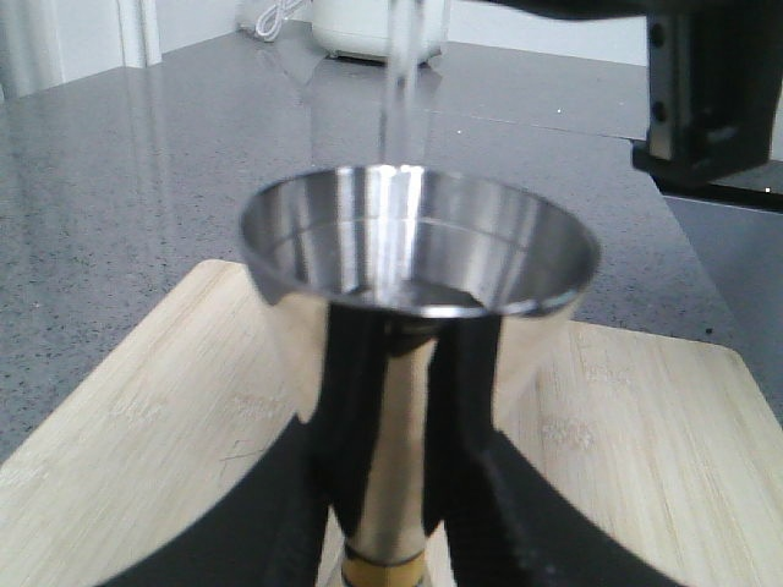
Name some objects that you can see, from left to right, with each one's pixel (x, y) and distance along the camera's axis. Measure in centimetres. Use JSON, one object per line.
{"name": "white appliance", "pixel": [356, 28], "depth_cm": 92.0}
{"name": "light wooden cutting board", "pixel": [672, 446], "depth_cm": 24.0}

